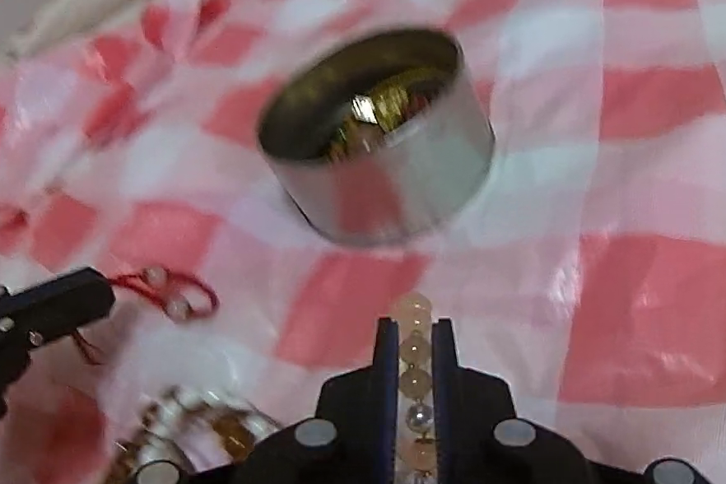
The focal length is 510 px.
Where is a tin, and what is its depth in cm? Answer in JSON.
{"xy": [380, 155], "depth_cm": 18.0}
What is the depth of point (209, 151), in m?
0.26
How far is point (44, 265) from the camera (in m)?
0.24
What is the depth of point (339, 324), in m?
0.19
